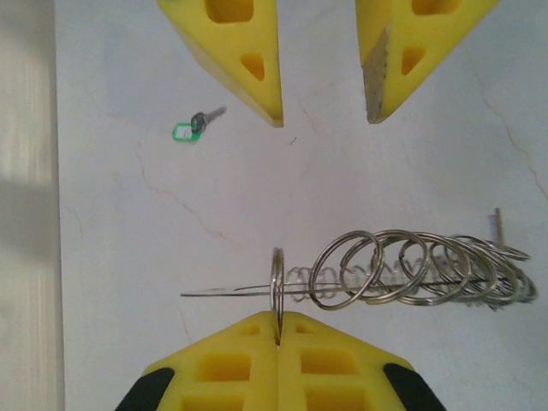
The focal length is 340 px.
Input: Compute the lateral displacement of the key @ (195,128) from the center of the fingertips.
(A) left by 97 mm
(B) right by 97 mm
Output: (A)
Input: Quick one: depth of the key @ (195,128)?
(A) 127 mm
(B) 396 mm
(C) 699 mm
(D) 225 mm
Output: (B)
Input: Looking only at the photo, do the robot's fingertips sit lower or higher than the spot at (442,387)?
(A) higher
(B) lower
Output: (A)
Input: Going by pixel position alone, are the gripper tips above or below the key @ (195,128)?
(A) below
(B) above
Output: (A)
